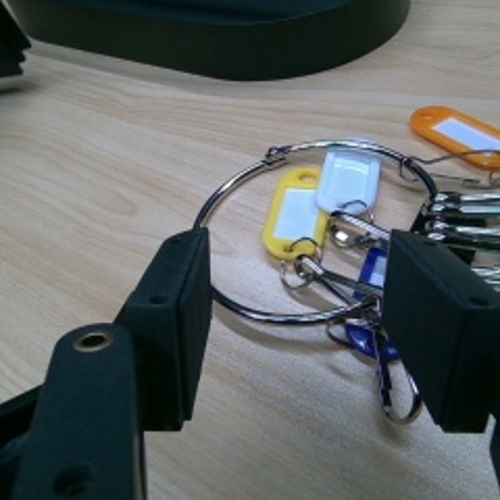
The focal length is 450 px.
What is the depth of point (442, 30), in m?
0.239
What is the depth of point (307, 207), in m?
0.168
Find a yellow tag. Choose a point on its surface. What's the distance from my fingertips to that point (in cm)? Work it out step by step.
Where the fingertips would meet: at (297, 276), depth ≈ 11.2 cm
Yellow tag: at (296, 219), depth ≈ 16.4 cm
Forward = object depth - fingertip depth = 16.4 - 11.2 = 5.2 cm
Right of the fingertips ≈ 0.4 cm
Down from the fingertips ≈ -1.7 cm
Straight-line distance = √(forward² + right² + down²) = √(5.2² + 0.4² + (-1.7)²) = 5.5 cm
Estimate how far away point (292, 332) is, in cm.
14.1
